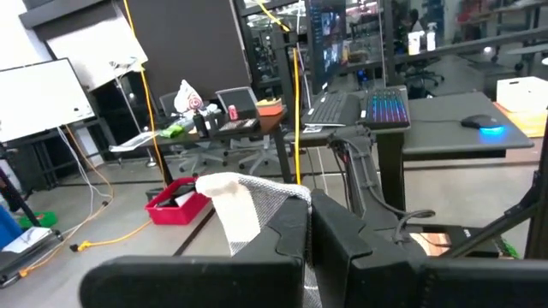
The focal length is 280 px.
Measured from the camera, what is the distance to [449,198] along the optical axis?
2.10 meters

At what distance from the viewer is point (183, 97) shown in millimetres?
3272

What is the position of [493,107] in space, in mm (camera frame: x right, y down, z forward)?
(845, -191, 1066)

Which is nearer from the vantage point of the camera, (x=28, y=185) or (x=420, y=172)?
(x=420, y=172)

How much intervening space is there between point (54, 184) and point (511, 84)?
5.73m

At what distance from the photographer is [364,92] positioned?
1308 mm

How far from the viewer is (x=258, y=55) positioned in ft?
11.09

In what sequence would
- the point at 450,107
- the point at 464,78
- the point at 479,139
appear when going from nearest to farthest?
the point at 479,139
the point at 450,107
the point at 464,78

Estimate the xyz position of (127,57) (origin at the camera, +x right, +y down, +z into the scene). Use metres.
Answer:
(-1.865, -1.233, 3.432)

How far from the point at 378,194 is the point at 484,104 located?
93.8 centimetres

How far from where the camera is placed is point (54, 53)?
364.4cm

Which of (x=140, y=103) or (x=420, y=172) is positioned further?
(x=140, y=103)

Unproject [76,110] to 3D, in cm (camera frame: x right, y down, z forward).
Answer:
(-264.8, -60.4, 363.3)

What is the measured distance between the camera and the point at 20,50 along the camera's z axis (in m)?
3.59

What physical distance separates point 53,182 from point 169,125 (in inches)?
101.92

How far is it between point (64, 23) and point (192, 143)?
9.260 ft

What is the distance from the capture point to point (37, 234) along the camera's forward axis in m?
2.67

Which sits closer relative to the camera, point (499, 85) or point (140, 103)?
point (499, 85)

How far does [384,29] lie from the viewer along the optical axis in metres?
3.12

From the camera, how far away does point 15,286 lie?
7.419ft

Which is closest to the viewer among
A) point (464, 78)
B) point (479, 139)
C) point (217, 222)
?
point (479, 139)

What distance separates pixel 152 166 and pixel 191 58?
1.73m

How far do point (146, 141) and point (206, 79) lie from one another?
1272 mm
